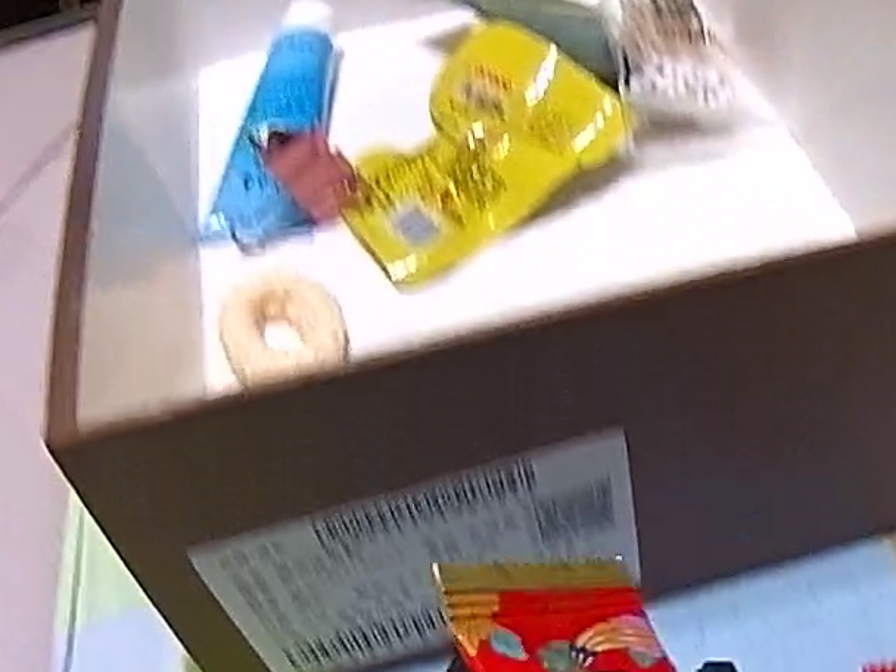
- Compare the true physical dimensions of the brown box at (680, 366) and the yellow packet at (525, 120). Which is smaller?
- the yellow packet
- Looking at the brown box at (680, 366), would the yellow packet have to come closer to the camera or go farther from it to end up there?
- closer
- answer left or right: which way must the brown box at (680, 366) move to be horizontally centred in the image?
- left
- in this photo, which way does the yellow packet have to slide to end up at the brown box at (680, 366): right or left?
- right
